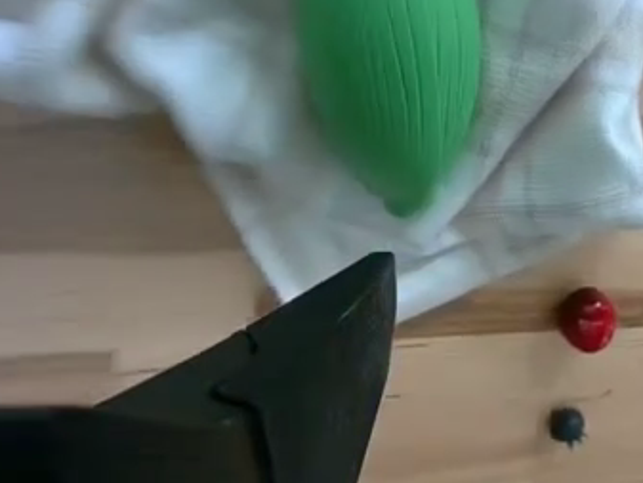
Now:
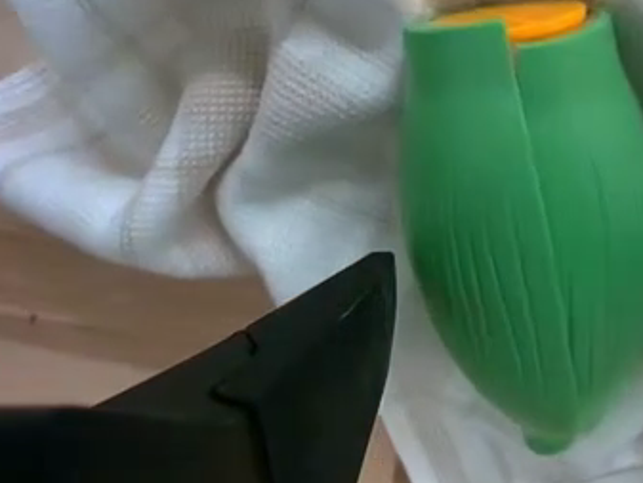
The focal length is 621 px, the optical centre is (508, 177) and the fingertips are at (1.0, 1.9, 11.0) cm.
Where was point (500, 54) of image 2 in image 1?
out of view
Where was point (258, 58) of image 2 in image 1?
out of view
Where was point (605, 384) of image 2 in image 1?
[447, 164]
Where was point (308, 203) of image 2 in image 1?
[203, 37]
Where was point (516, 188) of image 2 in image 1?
[413, 9]
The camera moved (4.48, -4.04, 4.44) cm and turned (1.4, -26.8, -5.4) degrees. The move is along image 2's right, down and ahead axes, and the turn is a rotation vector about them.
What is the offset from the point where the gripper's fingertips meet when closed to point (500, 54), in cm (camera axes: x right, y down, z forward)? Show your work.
In image 1: out of view, so can't triangulate
Depth ≈ 9.4 cm
Right of the camera = (x - centre x) * depth / focal length = (500 - 508) * 9.4 / 621 = -0.1 cm
Down from the camera = (y - centre y) * depth / focal length = (54 - 177) * 9.4 / 621 = -1.9 cm
From the fingertips = (right, down, depth) - fingertips = (-0.1, -1.9, 9.4) - (1.0, 1.9, 11.0) = (-1.1, -3.8, -1.6) cm
Between the fingers? no
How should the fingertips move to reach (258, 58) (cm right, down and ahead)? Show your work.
In image 1: out of view, so can't triangulate
Depth ≈ 11.9 cm
Right of the camera = (x - centre x) * depth / focal length = (258 - 508) * 11.9 / 621 = -4.8 cm
Down from the camera = (y - centre y) * depth / focal length = (58 - 177) * 11.9 / 621 = -2.3 cm
From the fingertips = (right, down, depth) - fingertips = (-4.8, -2.3, 11.9) - (1.0, 1.9, 11.0) = (-5.8, -4.2, 0.9) cm
Between the fingers? no
